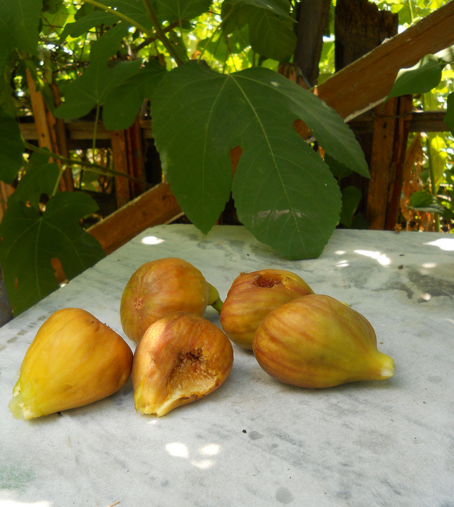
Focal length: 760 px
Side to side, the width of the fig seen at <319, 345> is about 0.047m.
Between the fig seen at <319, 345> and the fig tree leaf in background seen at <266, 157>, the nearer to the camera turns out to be the fig.
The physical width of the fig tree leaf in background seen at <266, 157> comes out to 0.154m.
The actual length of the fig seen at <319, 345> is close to 0.070m.
